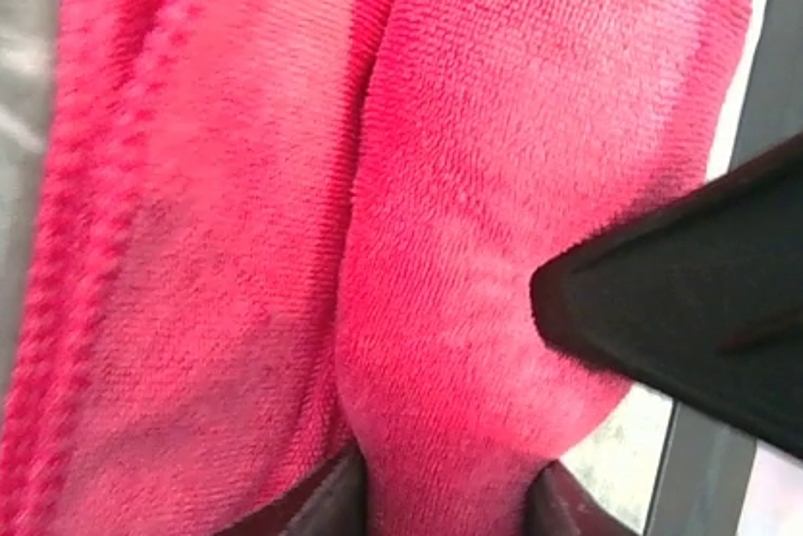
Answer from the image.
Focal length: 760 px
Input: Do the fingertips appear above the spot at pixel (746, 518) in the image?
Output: Yes.
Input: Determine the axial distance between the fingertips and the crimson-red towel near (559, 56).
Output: 3 centimetres.
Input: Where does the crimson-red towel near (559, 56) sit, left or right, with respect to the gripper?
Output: Right.
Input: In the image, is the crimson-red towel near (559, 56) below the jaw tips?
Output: No.
